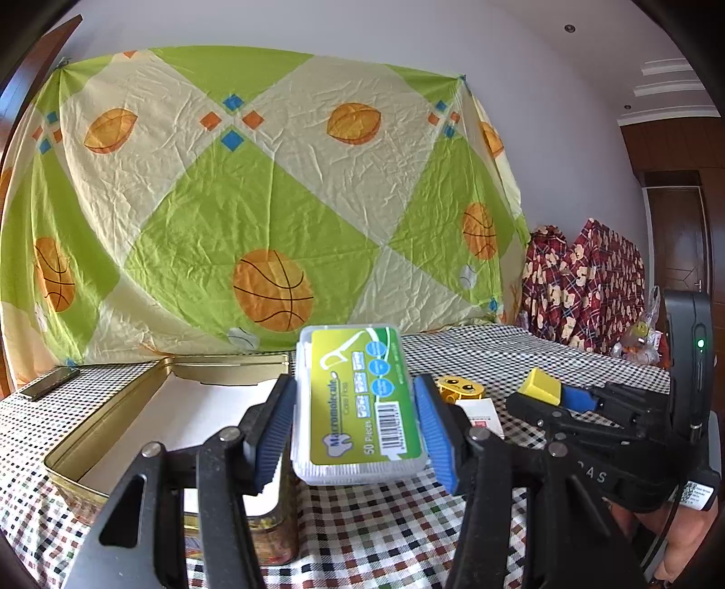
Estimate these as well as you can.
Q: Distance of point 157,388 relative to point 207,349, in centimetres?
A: 20.5 cm
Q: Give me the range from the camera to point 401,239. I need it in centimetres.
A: 60.2 cm
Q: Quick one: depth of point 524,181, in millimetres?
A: 747 mm
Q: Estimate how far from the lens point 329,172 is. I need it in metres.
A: 0.523 m
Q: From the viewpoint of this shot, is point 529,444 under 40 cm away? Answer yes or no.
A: yes
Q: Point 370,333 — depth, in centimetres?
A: 13.7 cm
